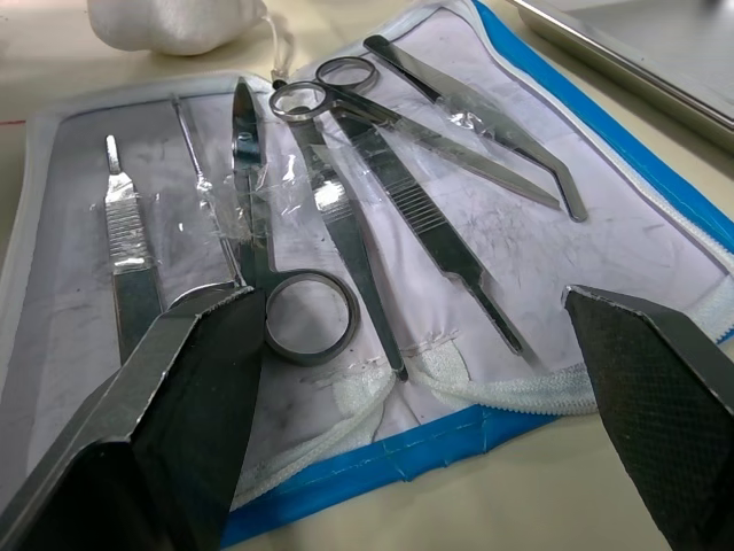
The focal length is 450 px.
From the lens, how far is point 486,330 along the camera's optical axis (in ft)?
0.33

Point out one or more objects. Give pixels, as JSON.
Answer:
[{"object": "scissors ring", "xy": [307, 315]}]

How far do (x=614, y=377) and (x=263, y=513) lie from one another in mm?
68

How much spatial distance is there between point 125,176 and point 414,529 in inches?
5.02

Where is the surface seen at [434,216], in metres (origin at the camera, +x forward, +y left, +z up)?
(0.124, -0.020, 0.015)

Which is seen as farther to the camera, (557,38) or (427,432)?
(557,38)

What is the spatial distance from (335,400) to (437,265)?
0.04m

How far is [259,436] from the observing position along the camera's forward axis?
0.09m

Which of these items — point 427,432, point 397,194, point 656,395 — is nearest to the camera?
point 656,395

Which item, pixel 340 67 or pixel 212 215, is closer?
pixel 212 215

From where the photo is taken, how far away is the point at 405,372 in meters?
0.10

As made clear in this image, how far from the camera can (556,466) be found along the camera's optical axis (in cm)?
8.5

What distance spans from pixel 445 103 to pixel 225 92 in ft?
0.28

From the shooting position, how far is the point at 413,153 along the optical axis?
0.468 ft

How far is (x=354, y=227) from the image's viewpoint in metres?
0.12

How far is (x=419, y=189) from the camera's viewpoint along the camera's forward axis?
0.13 metres

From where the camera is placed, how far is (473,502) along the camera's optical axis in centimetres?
8.3

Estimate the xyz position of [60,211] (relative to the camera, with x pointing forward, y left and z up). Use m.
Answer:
(0.133, 0.090, 0.017)
